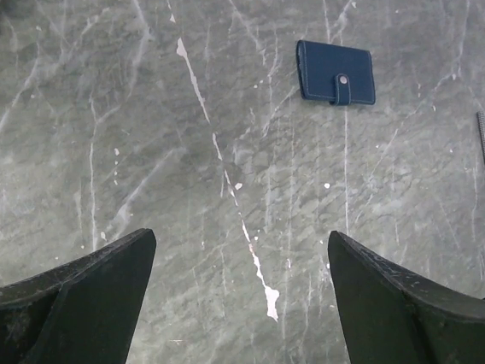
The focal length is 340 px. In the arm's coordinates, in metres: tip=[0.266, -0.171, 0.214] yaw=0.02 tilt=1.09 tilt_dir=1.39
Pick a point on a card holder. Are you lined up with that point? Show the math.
Card holder: at (336, 73)
Where the gripper would land if lowered vertically: (186, 251)
Error right in the picture ~ 0.172 m
Error up in the picture ~ 0.219 m
Picture right, in the arm's axes = (cos(yaw), sin(yaw)) = (cos(0.02), sin(0.02)) = (1.000, 0.020)
Picture up, in the arm's axes = (-sin(yaw), cos(yaw)) = (-0.020, 1.000)
Move = error right * picture right + error up * picture up = 0.172 * (1.000, 0.020) + 0.219 * (-0.020, 1.000) = (0.168, 0.222) m
New position = tip + move = (0.266, -0.171) + (0.168, 0.222) = (0.434, 0.051) m
Length of the move = sqrt(0.168**2 + 0.222**2) = 0.278 m
Lined up (within 0.02 m)? 0.278 >= 0.02, so no
